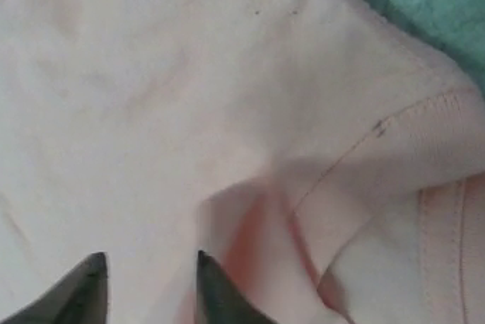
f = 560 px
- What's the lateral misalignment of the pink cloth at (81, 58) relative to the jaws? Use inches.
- Left by 1.1 in.
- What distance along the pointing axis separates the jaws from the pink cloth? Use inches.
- 3.6 in.
